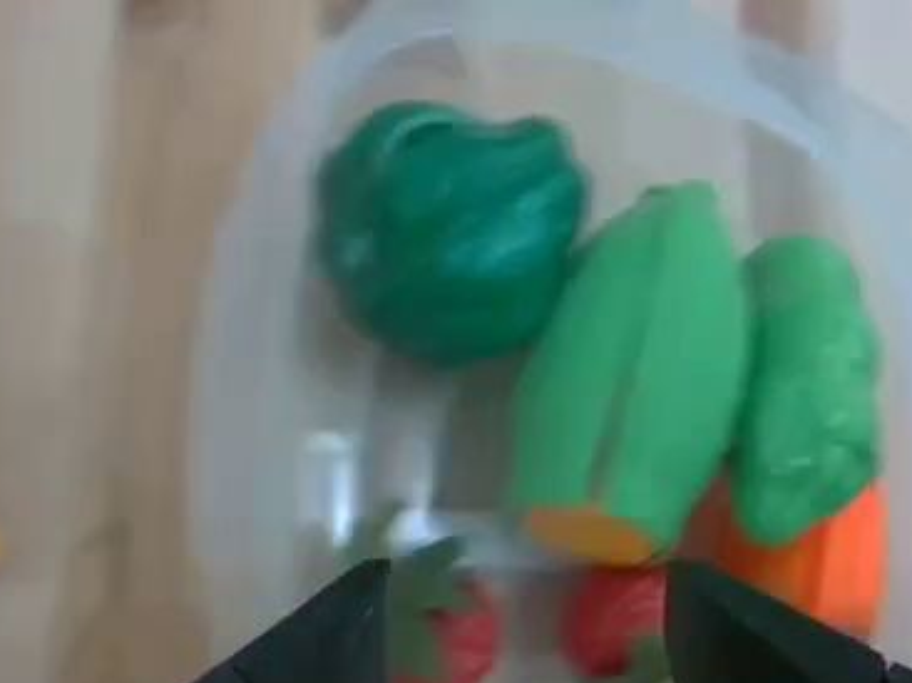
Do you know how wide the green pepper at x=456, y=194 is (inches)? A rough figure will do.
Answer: 2 in
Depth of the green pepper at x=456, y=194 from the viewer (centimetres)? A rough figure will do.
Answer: 14 cm
